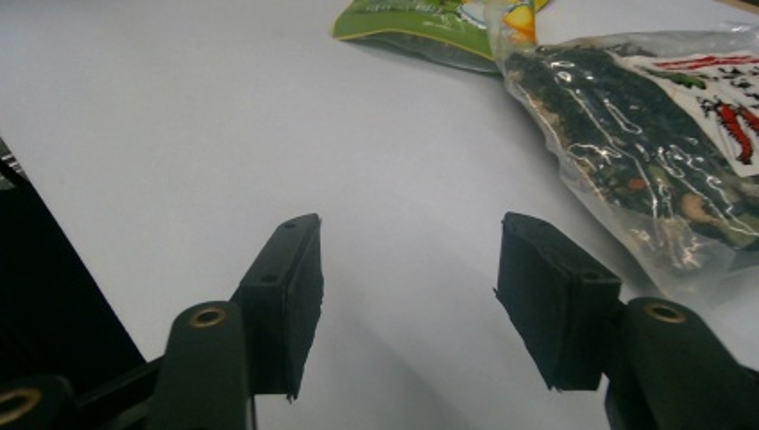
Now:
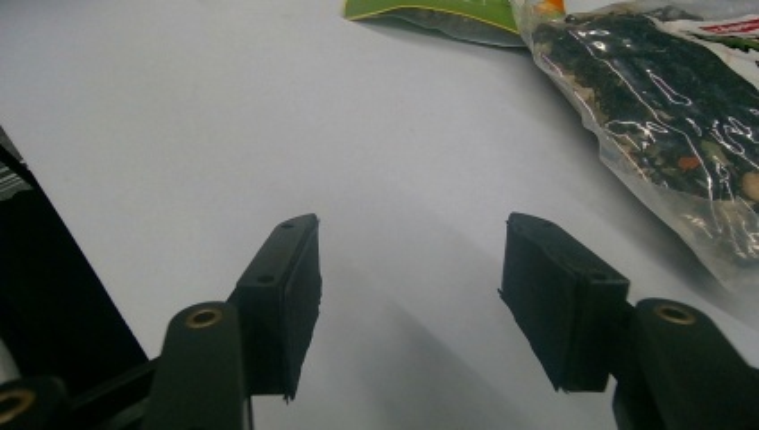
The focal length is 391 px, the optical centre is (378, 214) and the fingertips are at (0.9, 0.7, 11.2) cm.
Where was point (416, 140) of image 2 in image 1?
[398, 154]
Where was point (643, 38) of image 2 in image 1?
[602, 71]
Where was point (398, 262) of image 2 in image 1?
[384, 265]
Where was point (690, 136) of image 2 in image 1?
[639, 161]
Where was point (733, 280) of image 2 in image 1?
[670, 287]
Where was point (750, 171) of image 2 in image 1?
[688, 192]
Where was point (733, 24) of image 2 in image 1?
[681, 61]
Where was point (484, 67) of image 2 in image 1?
[461, 89]
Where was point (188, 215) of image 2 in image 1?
[182, 220]
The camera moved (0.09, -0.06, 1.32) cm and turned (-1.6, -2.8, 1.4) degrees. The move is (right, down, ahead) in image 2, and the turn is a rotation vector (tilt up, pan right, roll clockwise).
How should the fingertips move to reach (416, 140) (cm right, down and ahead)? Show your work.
Same point in image 1: (398, 154)
Lens distortion: small
Without the rotation = (398, 154) rotated by (1.6, 2.8, -1.4) degrees = (416, 142)
Shift in y = 142 − 140 = 2 px, too small to triangulate
Depth ≈ 18.6 cm
Right of the camera = (x − centre x) × depth / focal length = (416 − 378) × 18.6 / 391 = 1.8 cm
Down from the camera = (y − centre y) × depth / focal length = (140 − 214) × 18.6 / 391 = -3.5 cm
Offset = (right, down, depth) − fingertips = (1.8, -3.5, 18.6) − (0.9, 0.7, 11.2) = (0.9, -4.2, 7.4) cm
Between the fingers? no
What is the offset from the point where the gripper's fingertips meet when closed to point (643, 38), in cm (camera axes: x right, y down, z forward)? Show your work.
Same point in image 1: (602, 71)
Lens distortion: small
Without the rotation = (602, 71) rotated by (1.6, 2.8, -1.4) degrees = (627, 48)
Shift in x = 627 − 643 = -16 px
Pixels from centre = 627 − 378 = 249 px
Depth = (focal length × move right − pixels from centre × move ahead) / shift = (391 × 0.09 − 249 × 1.32) / (-16) = (35.19 − 328.68) / (-16) = -293.49 / (-16) = 18.3 cm
Right of the camera ≈ 12.5 cm
Down from the camera ≈ -8.4 cm
Offset = (right, down, depth) − fingertips = (12.5, -8.4, 18.3) − (0.9, 0.7, 11.2) = (11.6, -9.1, 7.1) cm
Between the fingers? no
